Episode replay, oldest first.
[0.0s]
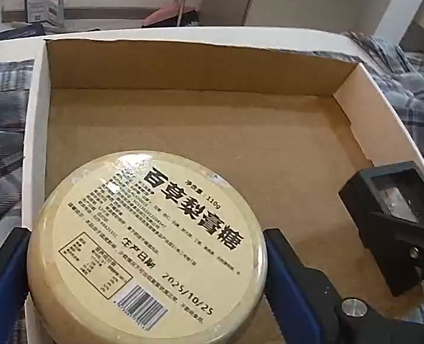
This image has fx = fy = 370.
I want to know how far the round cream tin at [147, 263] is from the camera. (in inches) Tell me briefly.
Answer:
About 3.6 in.
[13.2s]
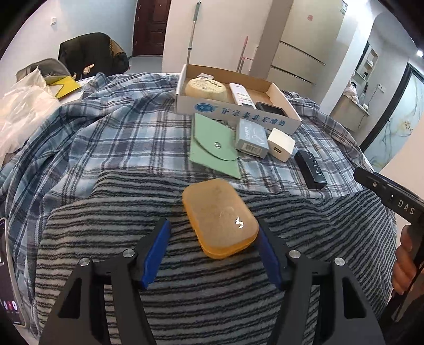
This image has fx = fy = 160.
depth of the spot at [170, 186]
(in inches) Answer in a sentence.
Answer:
I'd say 6.2 in.
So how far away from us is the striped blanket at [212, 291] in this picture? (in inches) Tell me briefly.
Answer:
3.5 in.
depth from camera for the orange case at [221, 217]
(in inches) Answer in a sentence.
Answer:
It's 4.3 in away.
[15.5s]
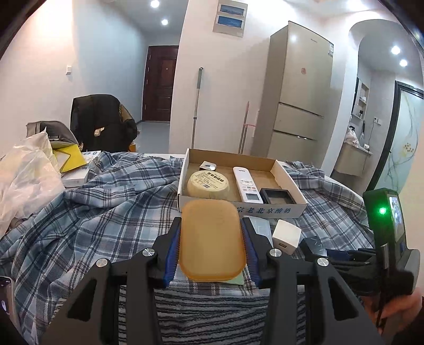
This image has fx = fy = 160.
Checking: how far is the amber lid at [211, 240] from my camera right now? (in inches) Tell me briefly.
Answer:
3.8 in from the camera.
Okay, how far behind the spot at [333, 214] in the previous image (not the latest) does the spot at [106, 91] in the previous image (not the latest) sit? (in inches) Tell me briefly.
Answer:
Something like 3.0 in.
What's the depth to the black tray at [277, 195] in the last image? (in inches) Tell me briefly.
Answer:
Somewhere near 13.2 in.
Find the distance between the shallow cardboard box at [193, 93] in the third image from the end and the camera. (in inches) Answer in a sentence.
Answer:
It's about 9.8 in away.
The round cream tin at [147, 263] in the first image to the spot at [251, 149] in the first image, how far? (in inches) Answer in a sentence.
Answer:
It's about 6.1 in.
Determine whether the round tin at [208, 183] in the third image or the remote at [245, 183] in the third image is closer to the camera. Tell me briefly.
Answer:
The round tin, it seems.
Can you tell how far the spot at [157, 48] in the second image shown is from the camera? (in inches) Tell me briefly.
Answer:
113.6 in or so.
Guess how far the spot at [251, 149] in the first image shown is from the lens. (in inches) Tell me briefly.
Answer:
Estimated at 9.3 in.
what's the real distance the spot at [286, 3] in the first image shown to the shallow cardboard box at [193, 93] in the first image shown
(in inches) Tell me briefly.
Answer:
~47.1 in
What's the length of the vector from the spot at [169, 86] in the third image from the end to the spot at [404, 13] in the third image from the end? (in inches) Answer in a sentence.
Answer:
It comes to 71.2 in.
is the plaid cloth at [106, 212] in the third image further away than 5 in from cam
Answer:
Yes
